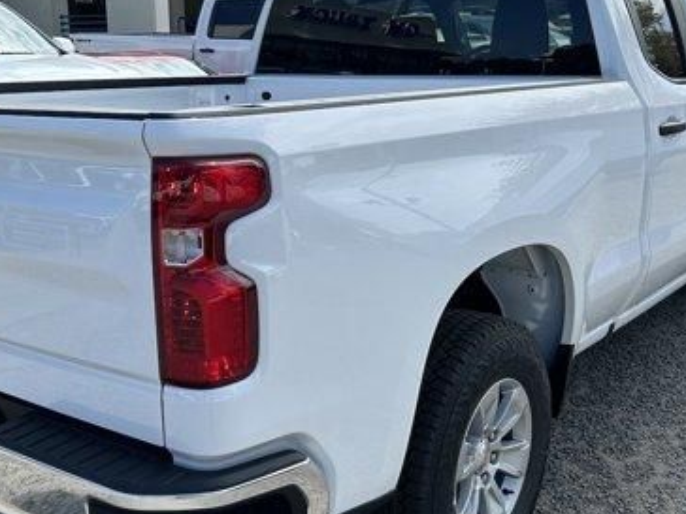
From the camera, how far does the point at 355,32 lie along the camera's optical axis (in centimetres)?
435

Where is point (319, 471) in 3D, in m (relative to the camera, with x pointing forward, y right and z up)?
(2.29, -0.05, -0.49)

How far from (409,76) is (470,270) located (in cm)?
165

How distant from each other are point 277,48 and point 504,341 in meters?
2.24

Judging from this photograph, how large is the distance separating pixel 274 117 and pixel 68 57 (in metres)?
7.05

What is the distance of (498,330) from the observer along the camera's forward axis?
114 inches

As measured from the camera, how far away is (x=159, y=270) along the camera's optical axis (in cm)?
208

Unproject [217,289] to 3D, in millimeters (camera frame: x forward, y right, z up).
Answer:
(2075, -260, -66)

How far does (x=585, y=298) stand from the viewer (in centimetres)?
345

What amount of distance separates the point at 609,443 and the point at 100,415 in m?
2.51

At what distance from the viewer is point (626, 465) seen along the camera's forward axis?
394 centimetres

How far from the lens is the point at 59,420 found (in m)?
2.36

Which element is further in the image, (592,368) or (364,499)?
(592,368)

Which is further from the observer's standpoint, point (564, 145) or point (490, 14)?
point (490, 14)

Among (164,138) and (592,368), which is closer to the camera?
(164,138)

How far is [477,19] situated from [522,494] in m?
1.97

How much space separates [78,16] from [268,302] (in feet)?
79.9

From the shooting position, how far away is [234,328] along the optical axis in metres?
2.10

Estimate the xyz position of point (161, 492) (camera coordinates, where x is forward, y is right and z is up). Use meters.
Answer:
(2.06, -0.38, -0.49)

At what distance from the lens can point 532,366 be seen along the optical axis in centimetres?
304

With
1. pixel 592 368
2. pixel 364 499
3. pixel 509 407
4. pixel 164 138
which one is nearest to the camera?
pixel 164 138

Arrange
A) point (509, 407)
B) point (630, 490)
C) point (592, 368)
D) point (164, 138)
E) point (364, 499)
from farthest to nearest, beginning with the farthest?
1. point (592, 368)
2. point (630, 490)
3. point (509, 407)
4. point (364, 499)
5. point (164, 138)

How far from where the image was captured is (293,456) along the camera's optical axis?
2235 millimetres
